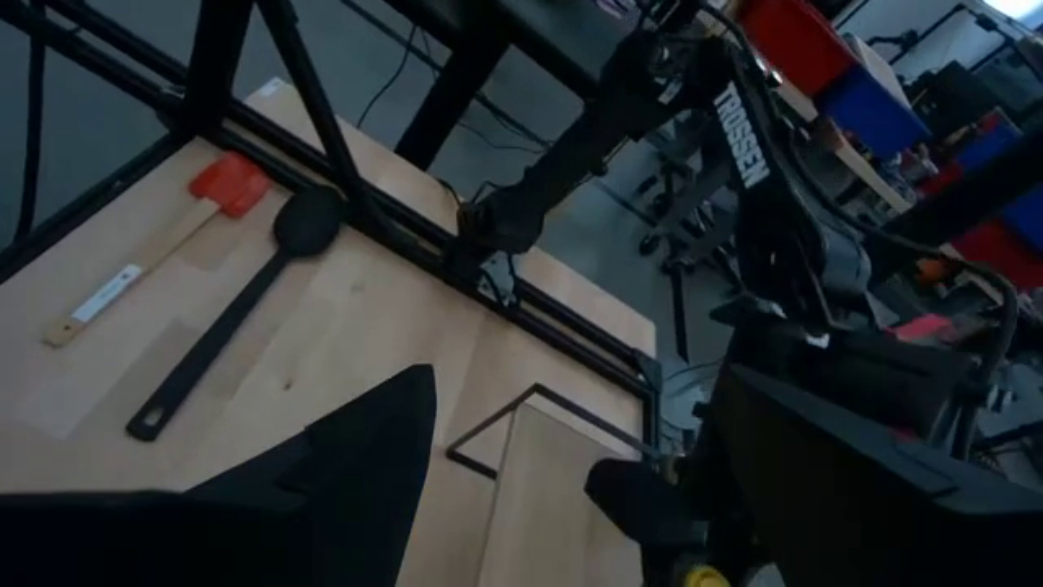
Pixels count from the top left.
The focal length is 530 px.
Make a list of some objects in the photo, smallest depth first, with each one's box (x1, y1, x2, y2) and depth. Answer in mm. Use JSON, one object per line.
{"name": "wooden board", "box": [477, 404, 642, 587], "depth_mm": 443}
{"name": "black metal frame", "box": [445, 383, 662, 481], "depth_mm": 605}
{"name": "black metal frame", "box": [0, 0, 662, 444], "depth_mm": 609}
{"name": "wooden board", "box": [0, 126, 655, 587], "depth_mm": 613}
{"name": "red spatula", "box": [44, 153, 271, 347], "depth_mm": 623}
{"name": "black spoon", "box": [125, 188, 344, 442], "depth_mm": 631}
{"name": "black metal frame", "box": [394, 26, 510, 170], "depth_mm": 964}
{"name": "red plastic bin", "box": [740, 0, 857, 98], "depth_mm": 2144}
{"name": "blue plastic bin", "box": [815, 64, 929, 158], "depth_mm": 2194}

